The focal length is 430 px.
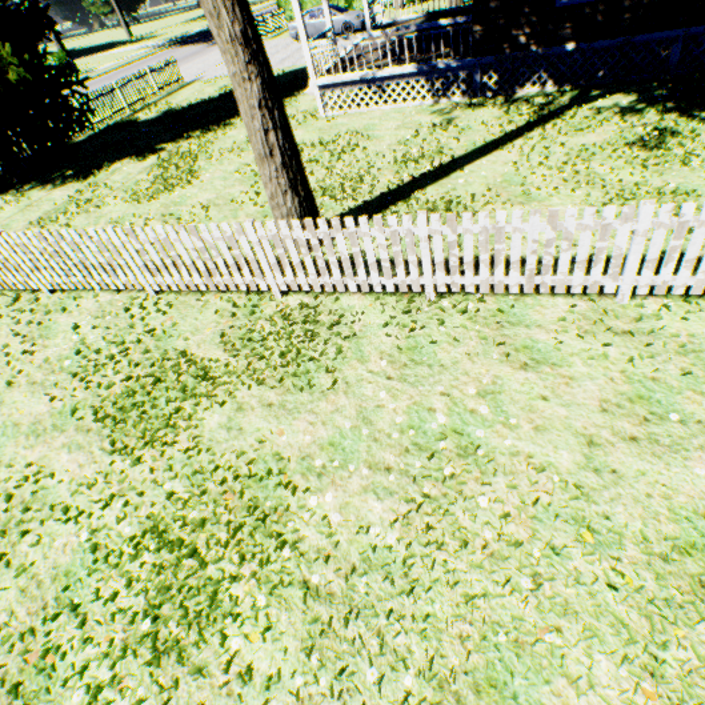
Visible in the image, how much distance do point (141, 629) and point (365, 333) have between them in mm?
3889

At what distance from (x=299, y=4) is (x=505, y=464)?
1368 cm

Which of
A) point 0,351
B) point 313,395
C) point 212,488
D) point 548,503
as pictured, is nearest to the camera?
point 548,503

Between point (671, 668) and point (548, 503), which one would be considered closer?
point (671, 668)

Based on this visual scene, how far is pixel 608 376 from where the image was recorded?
464 cm

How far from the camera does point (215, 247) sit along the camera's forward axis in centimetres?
653

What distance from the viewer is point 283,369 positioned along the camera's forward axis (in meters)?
5.82

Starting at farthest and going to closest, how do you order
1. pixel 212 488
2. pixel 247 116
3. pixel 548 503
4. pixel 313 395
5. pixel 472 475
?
pixel 247 116, pixel 313 395, pixel 212 488, pixel 472 475, pixel 548 503

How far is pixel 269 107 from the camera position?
20.4ft

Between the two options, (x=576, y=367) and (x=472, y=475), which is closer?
(x=472, y=475)

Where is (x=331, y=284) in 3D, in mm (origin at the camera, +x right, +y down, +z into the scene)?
(-307, -1053, 6458)

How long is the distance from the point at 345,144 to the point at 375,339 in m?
7.95

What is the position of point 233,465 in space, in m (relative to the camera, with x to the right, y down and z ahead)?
(-1.30, 1.24, 4.92)

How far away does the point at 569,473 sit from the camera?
13.2 feet

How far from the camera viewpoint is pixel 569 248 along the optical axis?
4.98 metres

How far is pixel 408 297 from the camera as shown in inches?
249

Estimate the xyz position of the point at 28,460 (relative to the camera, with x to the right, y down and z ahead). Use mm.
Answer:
(-4025, 1323, 5660)

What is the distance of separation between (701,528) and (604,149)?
7.75 metres

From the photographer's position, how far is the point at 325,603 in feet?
12.3

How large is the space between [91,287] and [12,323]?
5.14 feet

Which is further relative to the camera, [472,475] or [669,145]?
[669,145]

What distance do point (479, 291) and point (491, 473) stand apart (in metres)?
2.86

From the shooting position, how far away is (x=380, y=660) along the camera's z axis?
340cm
